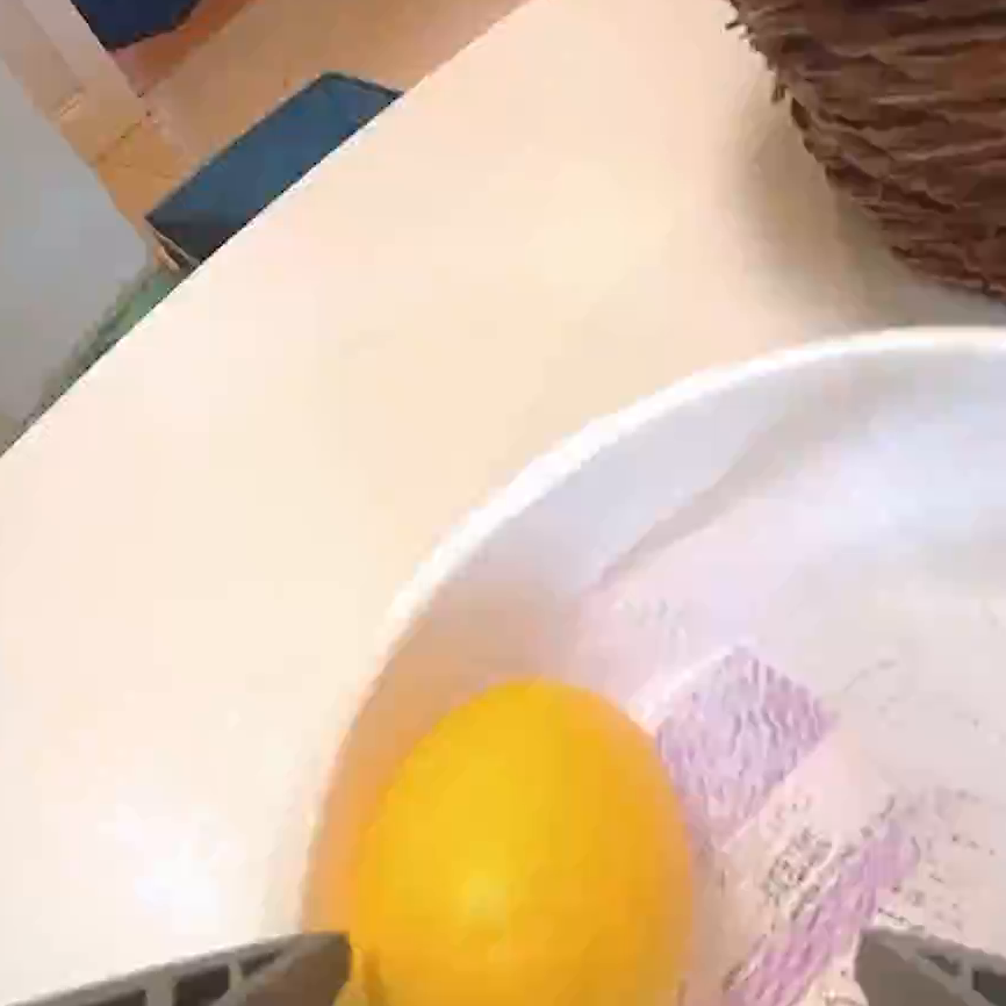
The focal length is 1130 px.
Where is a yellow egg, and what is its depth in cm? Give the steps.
Pixel: (522, 864)
Endpoints: (352, 891), (690, 901)
Size in the image = √((690 − 352)² + (901 − 891)²) = 338 px
Physical size ≈ 4.1 cm
Distance = focal length × physical size / size in the image = 1130 × 4.1 / 338 = 13.7 cm
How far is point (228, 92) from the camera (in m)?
2.39
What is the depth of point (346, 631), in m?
0.23
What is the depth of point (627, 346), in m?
0.25
